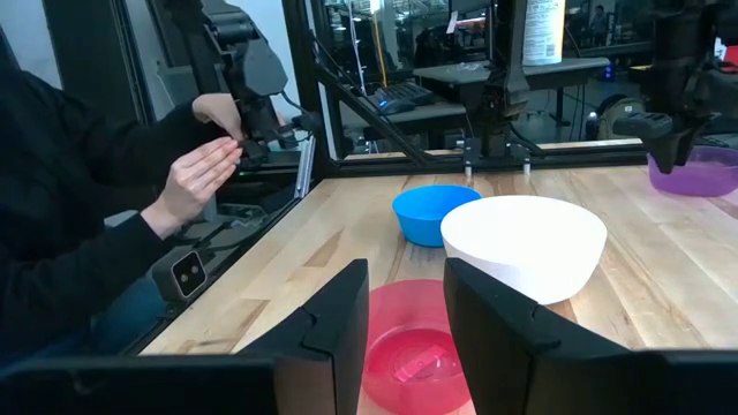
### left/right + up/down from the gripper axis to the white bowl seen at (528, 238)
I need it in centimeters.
Right: 17.2 centimeters, down: 13.1 centimeters

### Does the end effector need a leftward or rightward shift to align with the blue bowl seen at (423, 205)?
Right

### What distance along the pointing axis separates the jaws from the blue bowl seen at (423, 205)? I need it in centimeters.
42.0 centimeters

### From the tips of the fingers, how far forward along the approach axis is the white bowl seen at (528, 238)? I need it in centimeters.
30.7 centimeters

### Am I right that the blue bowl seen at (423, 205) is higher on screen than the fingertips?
Yes

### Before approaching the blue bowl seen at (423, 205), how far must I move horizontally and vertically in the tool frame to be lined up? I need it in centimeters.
Right: 6.2 centimeters, down: 13.2 centimeters

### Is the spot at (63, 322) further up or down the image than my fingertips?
Down

